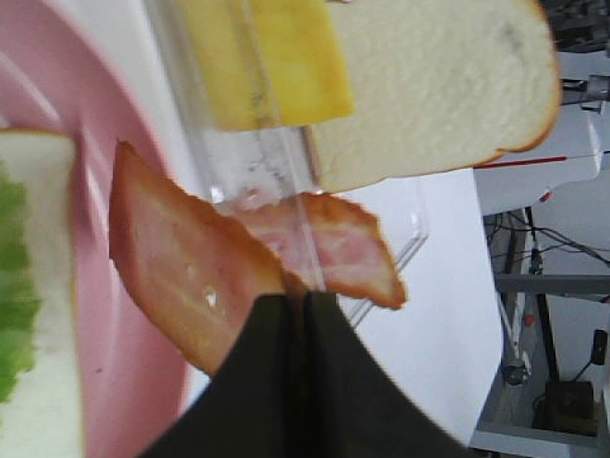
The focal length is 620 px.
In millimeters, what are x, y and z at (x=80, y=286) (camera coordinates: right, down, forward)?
(-75, 19, 211)

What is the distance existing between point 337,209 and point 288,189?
2.6 cm

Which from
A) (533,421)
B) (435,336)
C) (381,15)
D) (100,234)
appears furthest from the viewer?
(533,421)

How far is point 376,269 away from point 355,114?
129mm

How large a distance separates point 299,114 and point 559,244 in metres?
2.305

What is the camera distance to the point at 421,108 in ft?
1.049

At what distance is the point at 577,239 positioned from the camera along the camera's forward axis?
2416 mm

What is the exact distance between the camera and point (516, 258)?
2.366m

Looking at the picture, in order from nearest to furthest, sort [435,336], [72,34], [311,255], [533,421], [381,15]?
[72,34], [311,255], [381,15], [435,336], [533,421]

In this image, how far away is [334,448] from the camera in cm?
7.2

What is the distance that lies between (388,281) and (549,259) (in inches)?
91.74

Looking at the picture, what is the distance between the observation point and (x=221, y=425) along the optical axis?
7.7 cm

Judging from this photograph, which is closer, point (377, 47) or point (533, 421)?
point (377, 47)

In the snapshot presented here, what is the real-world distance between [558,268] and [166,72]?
92.82 inches

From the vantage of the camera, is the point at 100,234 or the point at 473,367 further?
the point at 473,367

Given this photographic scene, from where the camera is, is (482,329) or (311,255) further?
(482,329)

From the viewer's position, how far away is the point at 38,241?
17.5 cm

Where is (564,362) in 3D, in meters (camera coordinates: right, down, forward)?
(1.015, 0.515, 2.551)

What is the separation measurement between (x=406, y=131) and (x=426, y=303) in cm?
21.3

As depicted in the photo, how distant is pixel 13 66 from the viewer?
183 mm

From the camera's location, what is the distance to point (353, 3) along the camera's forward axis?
0.316 m

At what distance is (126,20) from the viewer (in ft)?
0.804

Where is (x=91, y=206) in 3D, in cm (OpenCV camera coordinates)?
(-7.2, -0.8, 21.1)
